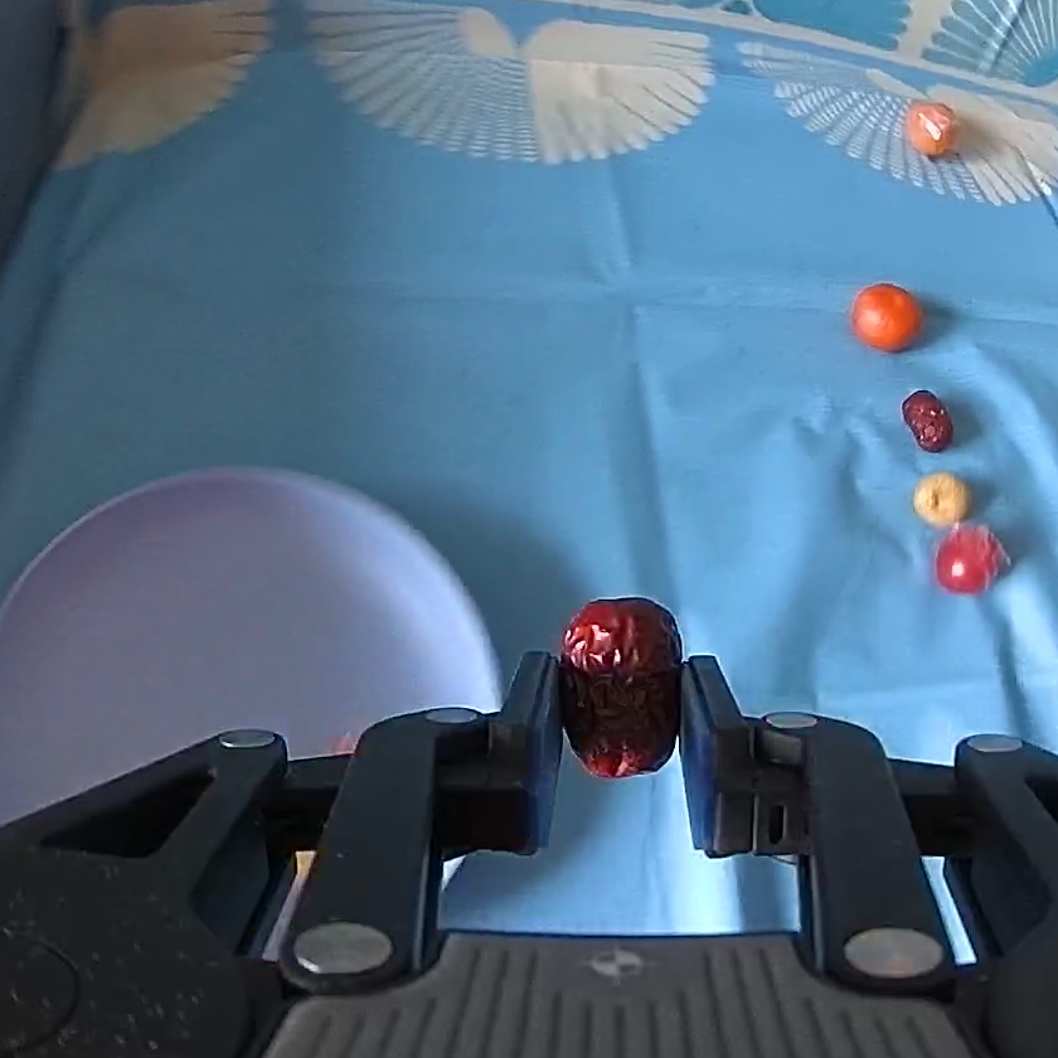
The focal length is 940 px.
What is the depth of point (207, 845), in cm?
7.1
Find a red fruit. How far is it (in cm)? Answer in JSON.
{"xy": [620, 651], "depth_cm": 13.9}
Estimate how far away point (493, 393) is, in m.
0.42
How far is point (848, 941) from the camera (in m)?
0.06
